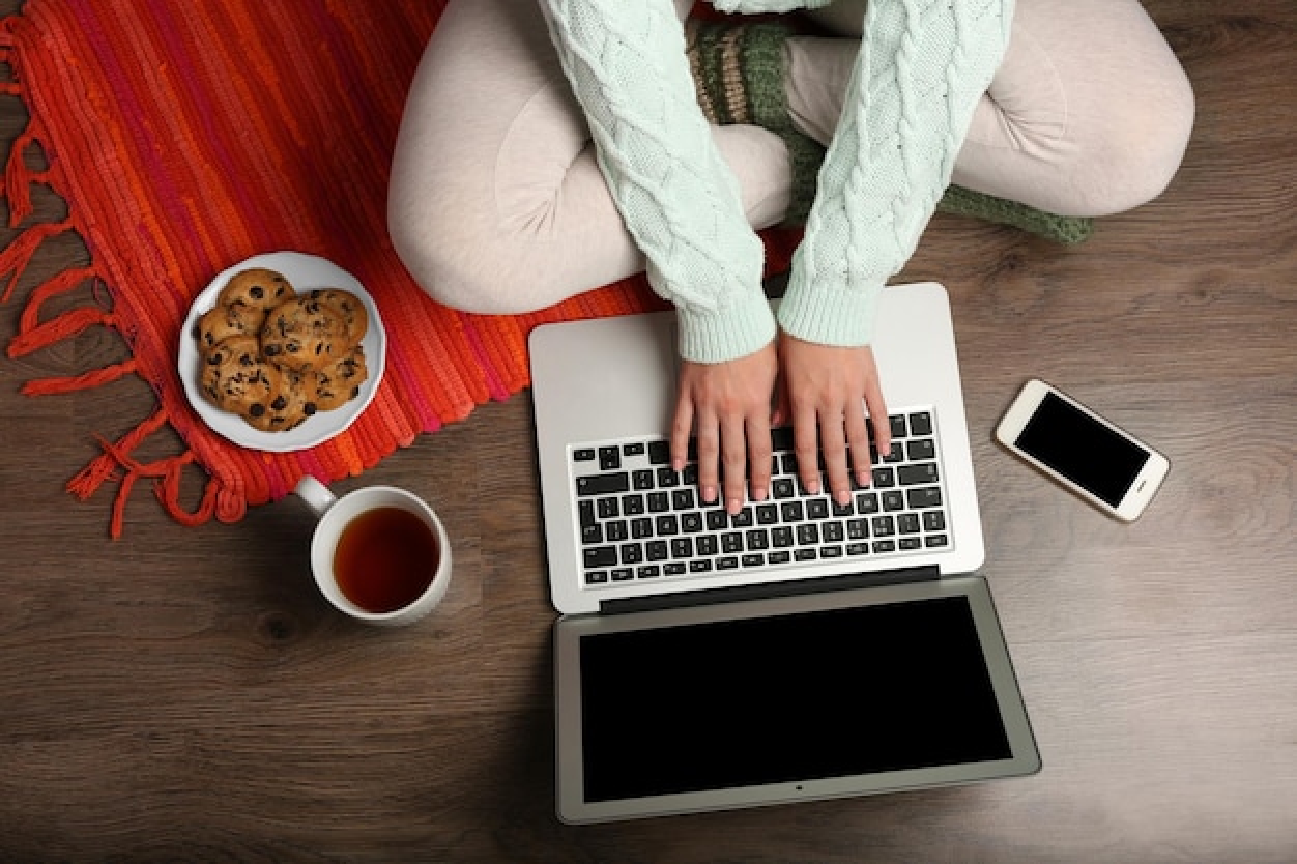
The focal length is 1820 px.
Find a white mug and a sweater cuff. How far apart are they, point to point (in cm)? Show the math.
White mug: at (378, 552), depth ~ 132.8 cm
Sweater cuff: at (829, 311), depth ~ 128.4 cm
Offset in the image plane ~ 36.7 cm
Depth offset = 132.8 - 128.4 = 4.4 cm
Straight-line distance = sqrt(offset in the image plane**2 + depth offset**2) = sqrt(36.7**2 + 4.4**2) = 37.0 cm
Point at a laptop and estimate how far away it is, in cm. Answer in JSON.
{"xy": [763, 593], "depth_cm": 131.5}
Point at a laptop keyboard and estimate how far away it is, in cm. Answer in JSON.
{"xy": [761, 533], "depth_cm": 132.4}
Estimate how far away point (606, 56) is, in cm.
120.8
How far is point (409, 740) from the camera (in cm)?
136.1
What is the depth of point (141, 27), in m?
1.483
